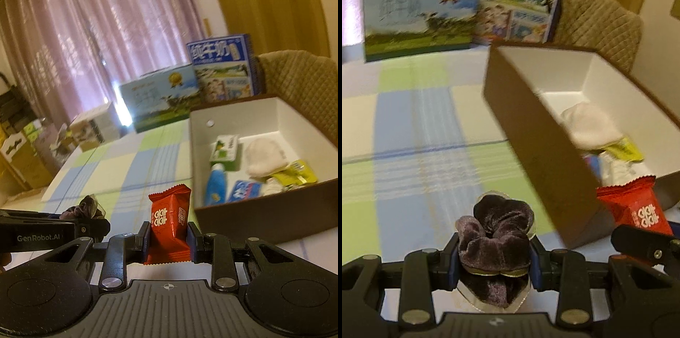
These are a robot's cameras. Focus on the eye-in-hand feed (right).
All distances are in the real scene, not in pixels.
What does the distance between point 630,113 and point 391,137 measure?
0.426 m

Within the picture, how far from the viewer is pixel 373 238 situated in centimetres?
27.7

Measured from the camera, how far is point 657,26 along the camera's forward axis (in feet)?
2.618

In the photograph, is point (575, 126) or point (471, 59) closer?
point (575, 126)

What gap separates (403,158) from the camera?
368 mm

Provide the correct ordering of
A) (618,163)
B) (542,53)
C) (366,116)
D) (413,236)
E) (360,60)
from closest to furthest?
(413,236), (618,163), (366,116), (542,53), (360,60)

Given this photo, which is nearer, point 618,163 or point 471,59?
point 618,163

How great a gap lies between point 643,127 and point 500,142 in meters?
0.263

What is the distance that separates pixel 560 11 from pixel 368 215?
2.379 ft

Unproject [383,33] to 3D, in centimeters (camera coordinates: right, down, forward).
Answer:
(-27.8, -30.4, 49.9)

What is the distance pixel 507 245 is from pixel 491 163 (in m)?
0.279

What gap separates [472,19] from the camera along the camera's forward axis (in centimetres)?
58.8

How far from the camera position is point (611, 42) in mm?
841

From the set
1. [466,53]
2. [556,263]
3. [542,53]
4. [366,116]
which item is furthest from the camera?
[466,53]

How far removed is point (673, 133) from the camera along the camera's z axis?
391 millimetres

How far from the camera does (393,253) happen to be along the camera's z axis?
0.889ft

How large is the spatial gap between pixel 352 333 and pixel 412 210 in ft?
0.924

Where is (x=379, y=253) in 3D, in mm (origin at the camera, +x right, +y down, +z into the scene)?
(-145, 94, 266)

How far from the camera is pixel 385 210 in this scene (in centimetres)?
30.5

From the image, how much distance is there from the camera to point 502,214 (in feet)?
0.457

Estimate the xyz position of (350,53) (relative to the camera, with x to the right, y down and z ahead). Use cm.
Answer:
(-40.2, -29.6, 55.4)

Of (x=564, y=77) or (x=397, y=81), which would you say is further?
(x=564, y=77)

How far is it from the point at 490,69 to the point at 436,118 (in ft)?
0.415
